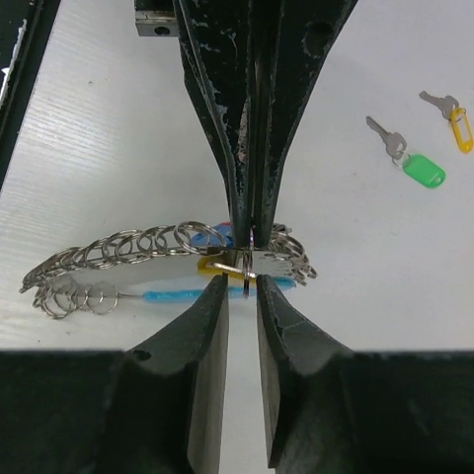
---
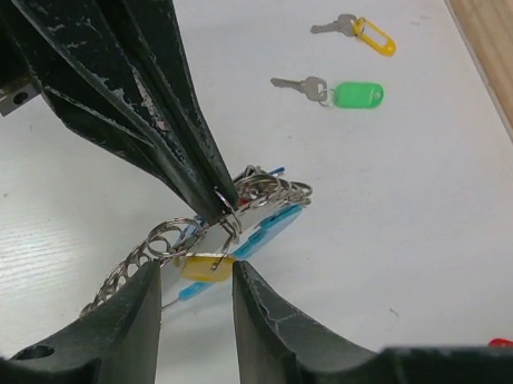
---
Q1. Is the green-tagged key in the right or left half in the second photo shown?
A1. right

